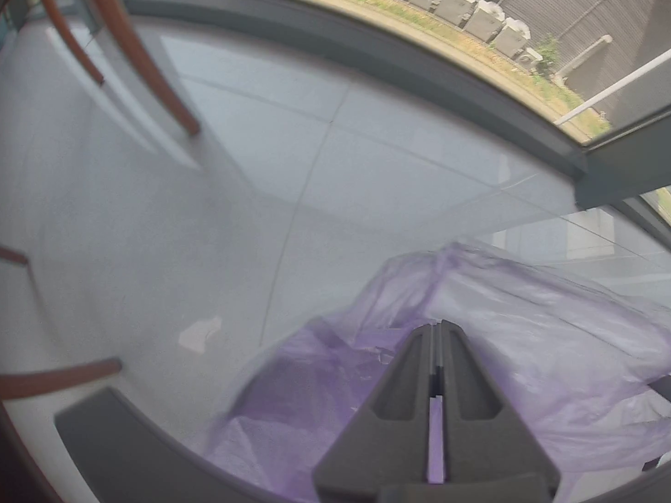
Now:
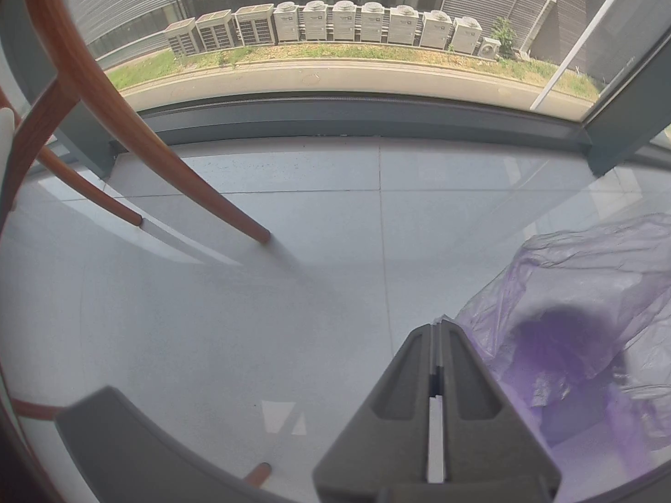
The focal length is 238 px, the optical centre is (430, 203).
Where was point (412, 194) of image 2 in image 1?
[364, 141]
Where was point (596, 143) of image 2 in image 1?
[590, 174]
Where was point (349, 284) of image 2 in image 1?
[254, 208]
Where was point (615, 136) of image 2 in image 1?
[613, 174]
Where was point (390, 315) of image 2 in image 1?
[282, 260]
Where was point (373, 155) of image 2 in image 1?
[343, 86]
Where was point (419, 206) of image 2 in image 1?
[366, 156]
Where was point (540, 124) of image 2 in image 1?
[539, 128]
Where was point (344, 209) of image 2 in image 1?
[284, 128]
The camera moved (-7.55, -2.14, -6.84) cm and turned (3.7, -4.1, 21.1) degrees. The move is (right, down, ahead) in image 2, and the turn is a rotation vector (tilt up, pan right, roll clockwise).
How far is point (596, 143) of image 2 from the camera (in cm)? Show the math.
In image 1: (590, 174)
Lens distortion: too large to triangulate
Depth by eye ≈ 61.9 cm
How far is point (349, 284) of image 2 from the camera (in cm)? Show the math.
In image 1: (254, 208)
Lens distortion: too large to triangulate
Depth by eye ≈ 37.9 cm
